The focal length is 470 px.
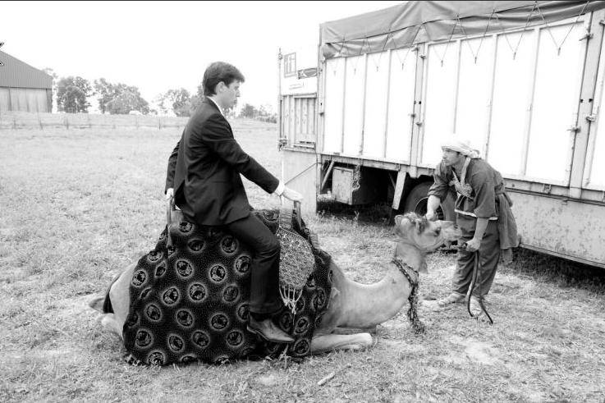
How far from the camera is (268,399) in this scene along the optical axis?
312 centimetres

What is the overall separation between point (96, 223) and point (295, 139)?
4021mm

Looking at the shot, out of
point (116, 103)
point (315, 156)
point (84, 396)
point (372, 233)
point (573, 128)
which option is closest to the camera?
point (84, 396)

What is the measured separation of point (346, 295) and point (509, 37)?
381 centimetres

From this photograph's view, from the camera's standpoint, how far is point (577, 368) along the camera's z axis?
354cm

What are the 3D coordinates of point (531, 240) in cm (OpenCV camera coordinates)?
(265, 46, 548)

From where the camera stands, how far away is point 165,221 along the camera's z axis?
8.27m

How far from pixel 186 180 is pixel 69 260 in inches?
138

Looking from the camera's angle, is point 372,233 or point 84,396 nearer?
point 84,396

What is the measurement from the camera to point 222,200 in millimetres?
3229

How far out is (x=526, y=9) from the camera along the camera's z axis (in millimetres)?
5258

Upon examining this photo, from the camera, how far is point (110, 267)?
19.0 ft

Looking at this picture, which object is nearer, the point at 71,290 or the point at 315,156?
the point at 71,290

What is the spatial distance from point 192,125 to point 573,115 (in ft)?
13.1

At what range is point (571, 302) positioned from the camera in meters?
4.88

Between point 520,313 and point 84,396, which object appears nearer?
point 84,396

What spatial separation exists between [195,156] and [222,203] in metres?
0.37

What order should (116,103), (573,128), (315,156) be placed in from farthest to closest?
1. (116,103)
2. (315,156)
3. (573,128)

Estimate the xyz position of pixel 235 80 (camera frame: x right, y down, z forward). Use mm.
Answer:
(-460, -831, 3244)

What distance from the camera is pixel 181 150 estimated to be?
3.35m

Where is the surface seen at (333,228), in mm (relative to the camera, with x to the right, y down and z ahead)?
(522, 453, 7934)

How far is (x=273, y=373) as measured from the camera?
345 centimetres

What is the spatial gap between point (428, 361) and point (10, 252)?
5554 millimetres
